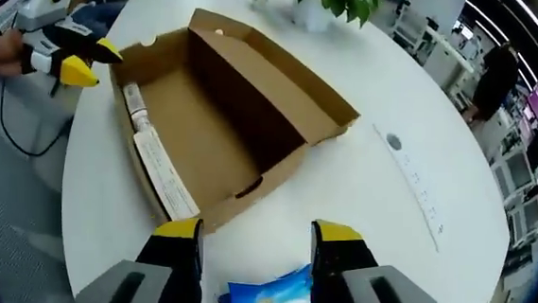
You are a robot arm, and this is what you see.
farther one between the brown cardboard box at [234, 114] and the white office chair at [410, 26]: white office chair
